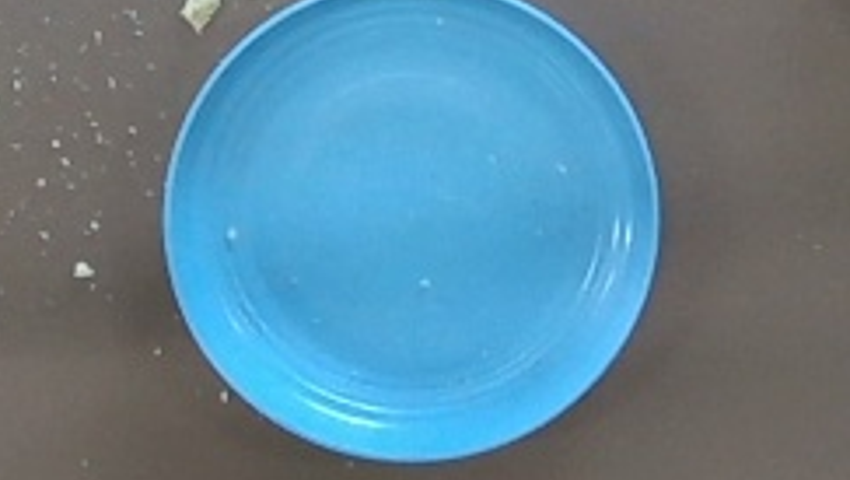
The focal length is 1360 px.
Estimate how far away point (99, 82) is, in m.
0.558
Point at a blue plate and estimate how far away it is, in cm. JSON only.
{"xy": [414, 215], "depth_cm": 56.0}
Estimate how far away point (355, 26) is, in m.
0.541
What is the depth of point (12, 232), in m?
0.567
